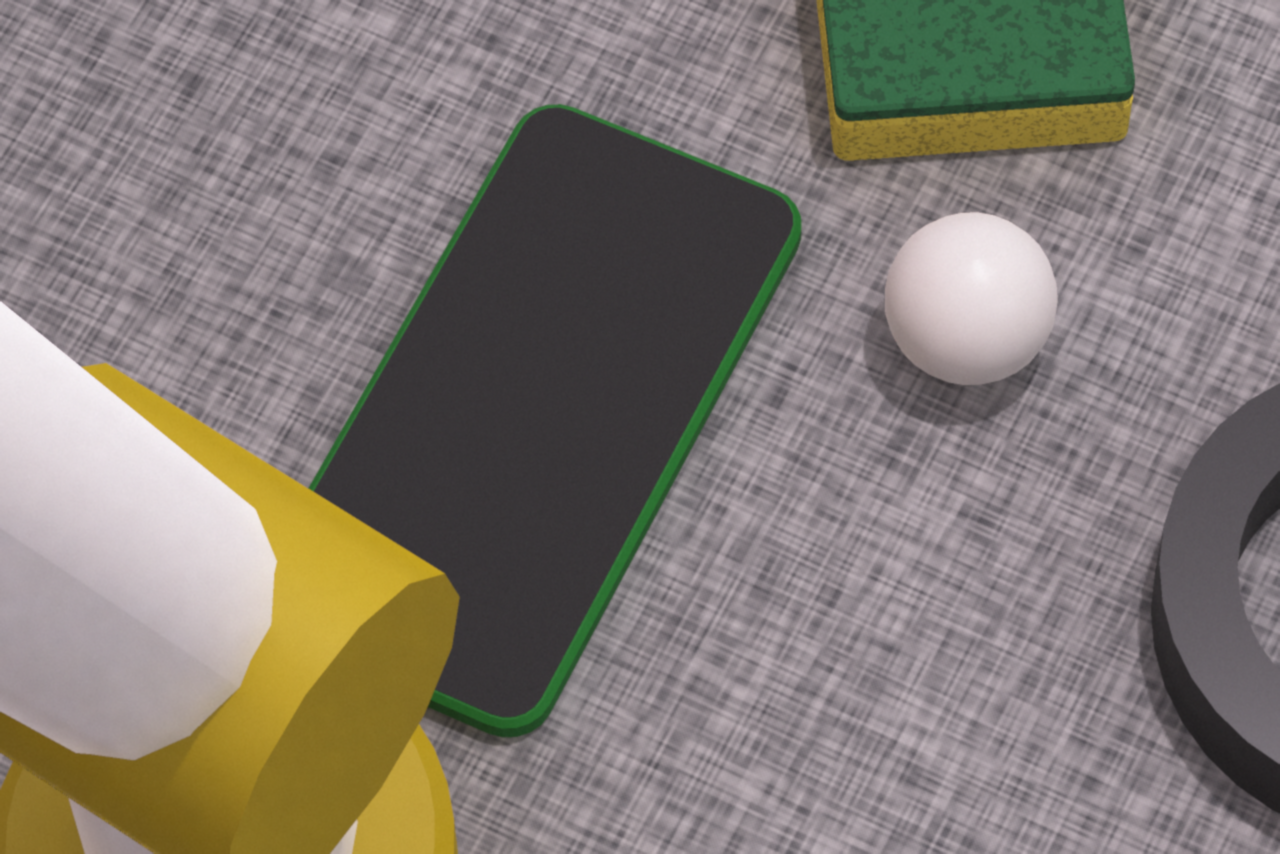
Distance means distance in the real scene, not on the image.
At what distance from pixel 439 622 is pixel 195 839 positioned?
0.07 meters

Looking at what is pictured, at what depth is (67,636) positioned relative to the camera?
2.692 ft

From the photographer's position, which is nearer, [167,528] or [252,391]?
[167,528]

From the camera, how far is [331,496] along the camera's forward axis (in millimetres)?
1103

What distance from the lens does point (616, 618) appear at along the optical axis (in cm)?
109.7

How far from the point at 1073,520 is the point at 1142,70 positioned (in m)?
0.12

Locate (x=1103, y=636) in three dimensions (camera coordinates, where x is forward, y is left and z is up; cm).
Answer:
(109.3, -10.5, -4.8)

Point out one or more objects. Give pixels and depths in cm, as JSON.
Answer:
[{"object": "phone", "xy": [556, 390], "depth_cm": 111.5}]

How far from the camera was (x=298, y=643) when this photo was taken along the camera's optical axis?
904 mm

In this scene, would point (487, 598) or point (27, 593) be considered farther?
point (487, 598)

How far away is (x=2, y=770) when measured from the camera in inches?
42.56

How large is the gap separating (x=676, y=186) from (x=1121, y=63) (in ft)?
0.36

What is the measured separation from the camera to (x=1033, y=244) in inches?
43.48

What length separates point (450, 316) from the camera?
1124 mm

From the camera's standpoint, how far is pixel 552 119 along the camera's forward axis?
3.770ft

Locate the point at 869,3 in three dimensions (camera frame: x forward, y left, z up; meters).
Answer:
(1.143, -0.054, 0.101)

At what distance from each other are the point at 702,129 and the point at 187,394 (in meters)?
0.14

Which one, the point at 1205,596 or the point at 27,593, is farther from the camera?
the point at 1205,596
